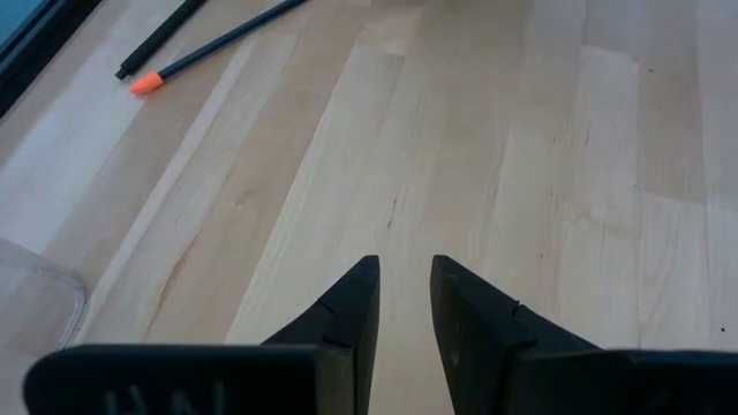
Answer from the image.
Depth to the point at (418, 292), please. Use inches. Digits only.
9.3
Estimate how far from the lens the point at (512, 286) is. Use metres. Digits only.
0.237
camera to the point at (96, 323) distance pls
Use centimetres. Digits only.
23.0
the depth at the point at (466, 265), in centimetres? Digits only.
24.3
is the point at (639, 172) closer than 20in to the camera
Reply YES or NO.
YES
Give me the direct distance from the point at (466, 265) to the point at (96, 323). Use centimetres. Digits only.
23.6
